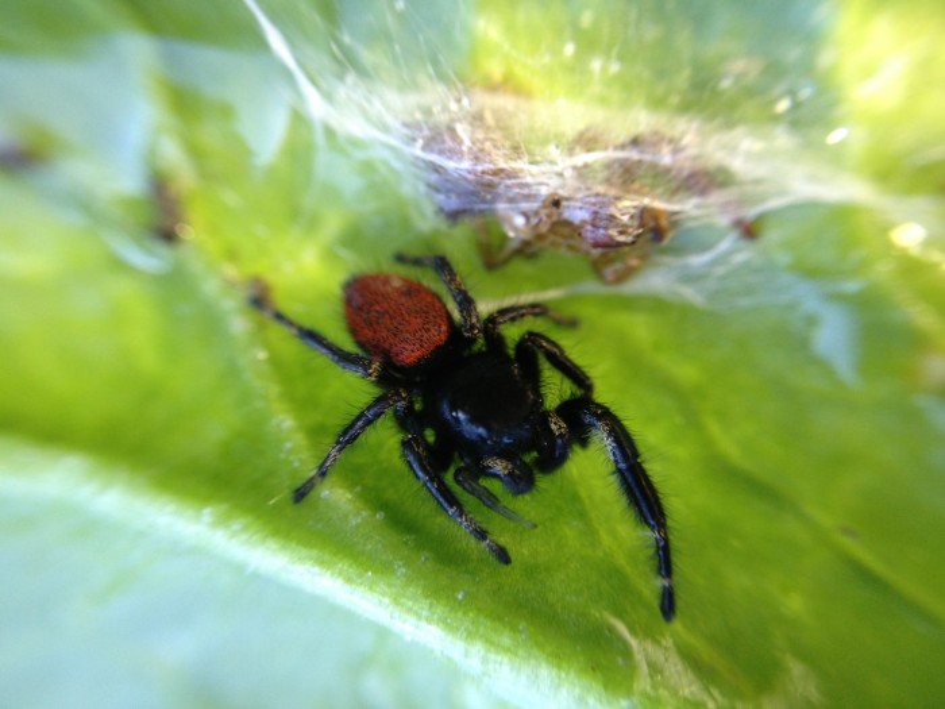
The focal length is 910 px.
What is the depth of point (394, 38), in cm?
2.6
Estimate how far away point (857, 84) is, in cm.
2.7
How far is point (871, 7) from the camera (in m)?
0.026
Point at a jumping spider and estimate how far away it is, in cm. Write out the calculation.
Pixel: (473, 397)
Edges: (258, 284), (667, 531)
Size in pixels = √((667 − 258)² + (531 − 284)²) = 478 px
Physical size ≈ 1.6 cm
Distance = focal length × physical size ÷ size in pixels = 910 × 1.6 ÷ 478 = 3.0 cm
